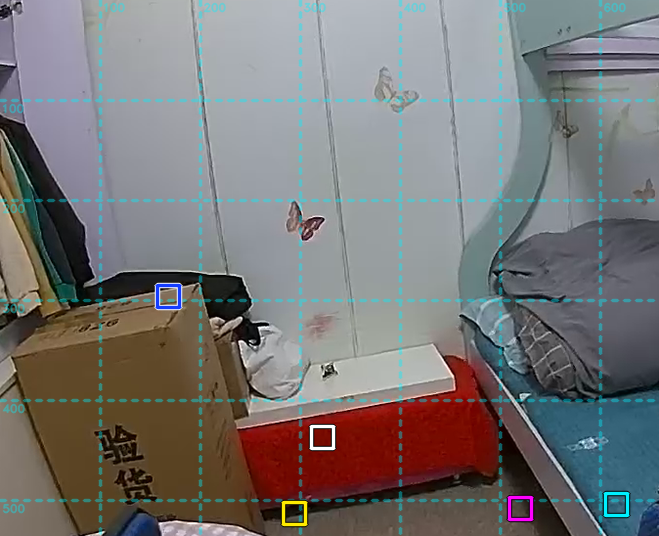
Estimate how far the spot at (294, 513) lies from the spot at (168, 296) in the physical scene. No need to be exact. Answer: about 0.9 m
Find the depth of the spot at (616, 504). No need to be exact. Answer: about 1.0 m
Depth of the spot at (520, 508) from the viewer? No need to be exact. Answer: about 1.7 m
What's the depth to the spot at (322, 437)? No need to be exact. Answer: about 1.7 m
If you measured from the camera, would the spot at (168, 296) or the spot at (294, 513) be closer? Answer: the spot at (168, 296)
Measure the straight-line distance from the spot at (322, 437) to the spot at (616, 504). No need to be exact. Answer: about 0.9 m
